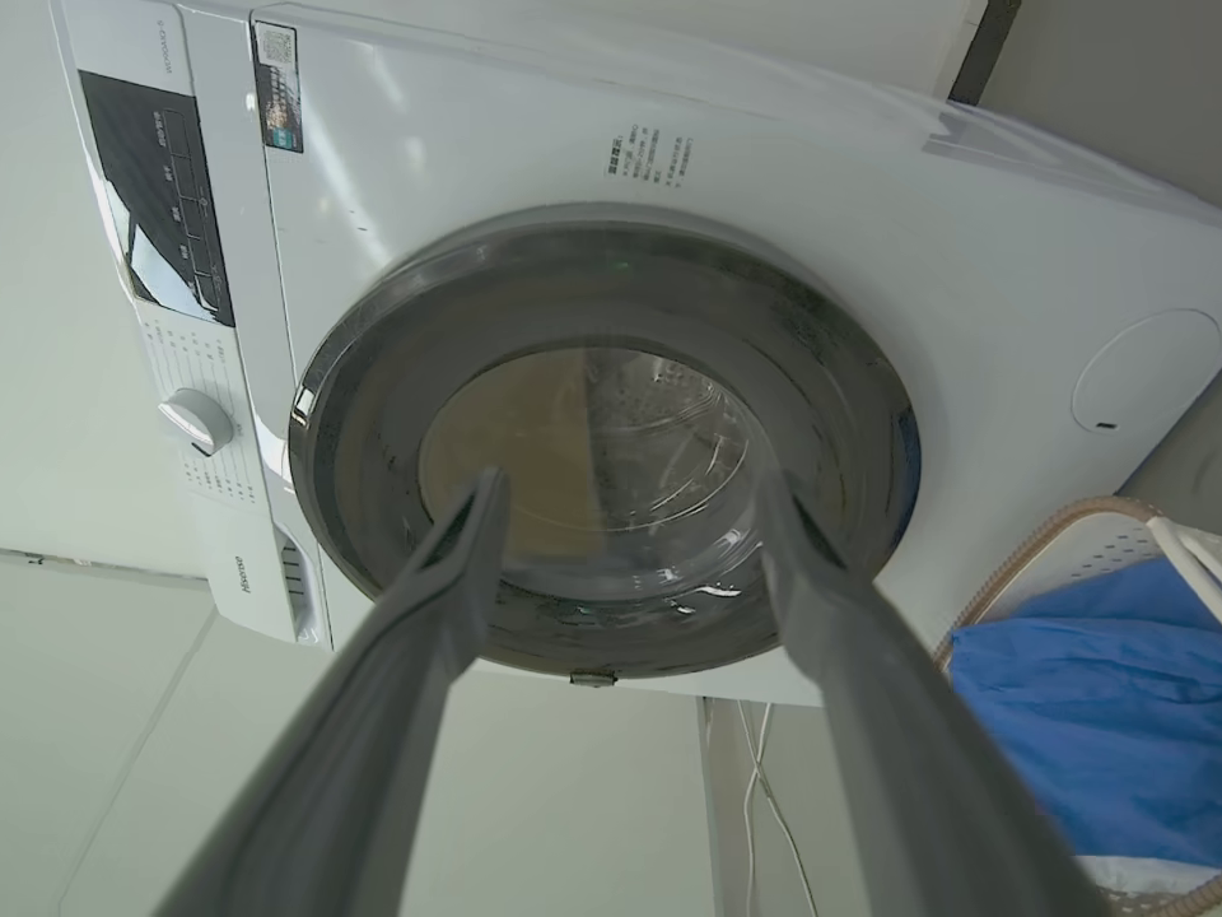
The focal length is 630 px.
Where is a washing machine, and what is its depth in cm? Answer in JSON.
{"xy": [607, 256], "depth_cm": 36.1}
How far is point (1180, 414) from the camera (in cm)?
50.3
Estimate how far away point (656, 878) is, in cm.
124.9
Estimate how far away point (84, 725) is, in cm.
113.3
